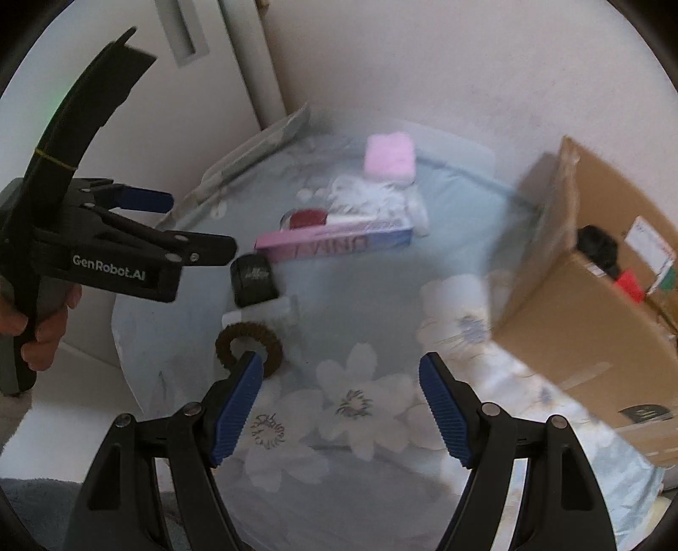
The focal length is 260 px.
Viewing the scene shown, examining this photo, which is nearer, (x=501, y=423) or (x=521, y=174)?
(x=501, y=423)

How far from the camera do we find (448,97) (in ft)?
0.630

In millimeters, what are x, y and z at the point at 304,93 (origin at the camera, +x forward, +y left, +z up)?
(289, 47, 273)

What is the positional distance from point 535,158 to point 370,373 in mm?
253

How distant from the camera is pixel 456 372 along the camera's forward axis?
0.154 metres

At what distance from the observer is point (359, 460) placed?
13.6cm

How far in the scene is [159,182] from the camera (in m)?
0.249

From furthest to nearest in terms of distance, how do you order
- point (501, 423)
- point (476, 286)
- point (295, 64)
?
point (295, 64)
point (476, 286)
point (501, 423)

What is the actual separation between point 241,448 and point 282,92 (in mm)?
434

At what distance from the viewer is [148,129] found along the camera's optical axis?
7.90 inches

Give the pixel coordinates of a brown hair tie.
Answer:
[247, 343]

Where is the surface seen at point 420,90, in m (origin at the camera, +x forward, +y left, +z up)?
(0.203, -0.086, 0.205)

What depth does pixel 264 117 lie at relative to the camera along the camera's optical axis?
0.328 m

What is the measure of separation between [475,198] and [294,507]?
303mm

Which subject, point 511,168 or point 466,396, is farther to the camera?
point 511,168

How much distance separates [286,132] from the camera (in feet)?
0.942

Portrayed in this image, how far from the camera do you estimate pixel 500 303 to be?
0.172 metres
